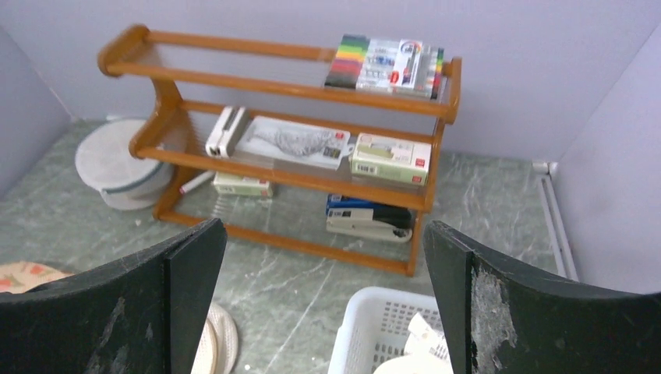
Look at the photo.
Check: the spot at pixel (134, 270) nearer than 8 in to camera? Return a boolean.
True
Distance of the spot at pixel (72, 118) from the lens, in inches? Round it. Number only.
35
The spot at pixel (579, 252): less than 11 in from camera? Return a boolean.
False
